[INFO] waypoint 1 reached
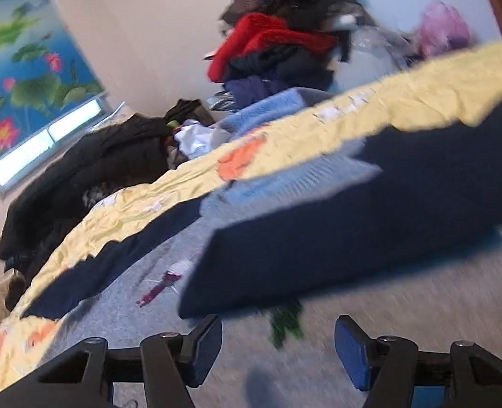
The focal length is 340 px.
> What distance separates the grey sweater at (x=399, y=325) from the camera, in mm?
Depth: 138 mm.
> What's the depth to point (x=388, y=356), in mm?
Maybe 77 mm.
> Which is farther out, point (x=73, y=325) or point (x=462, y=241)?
Point (x=73, y=325) is deeper.
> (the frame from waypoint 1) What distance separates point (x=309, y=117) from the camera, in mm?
Maybe 565 mm.
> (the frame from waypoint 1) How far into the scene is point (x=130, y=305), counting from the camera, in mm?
The camera is 310 mm from point (x=130, y=305).
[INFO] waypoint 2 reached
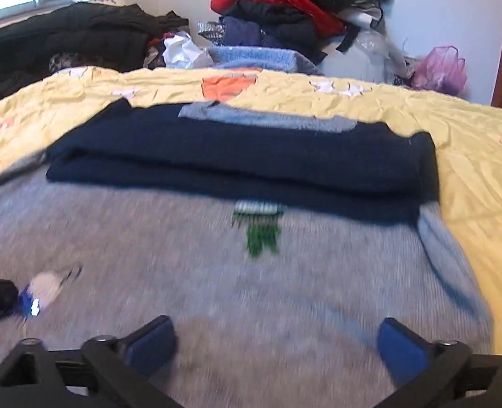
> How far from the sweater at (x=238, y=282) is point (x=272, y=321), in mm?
They're about 31 mm apart.
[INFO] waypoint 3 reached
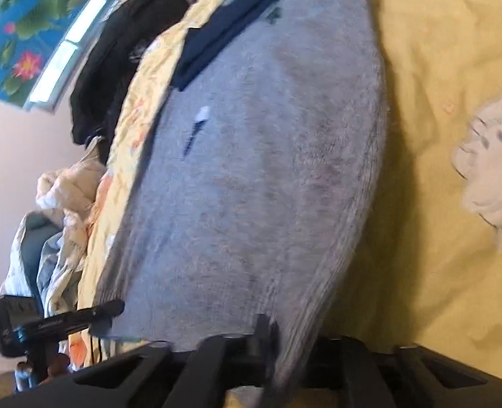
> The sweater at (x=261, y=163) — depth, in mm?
Around 221 mm.
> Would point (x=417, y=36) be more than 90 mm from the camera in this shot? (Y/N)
Y.
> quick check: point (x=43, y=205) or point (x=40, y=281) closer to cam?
Point (x=40, y=281) sits closer.
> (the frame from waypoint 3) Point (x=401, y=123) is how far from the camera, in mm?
I'd estimate 154 mm.
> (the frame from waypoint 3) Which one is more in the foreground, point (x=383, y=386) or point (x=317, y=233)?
Point (x=383, y=386) is nearer.
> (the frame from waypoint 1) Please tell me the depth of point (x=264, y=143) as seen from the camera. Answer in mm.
I'd say 559 mm.
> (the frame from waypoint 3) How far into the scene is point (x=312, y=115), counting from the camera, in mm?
Somewhere near 193 mm.
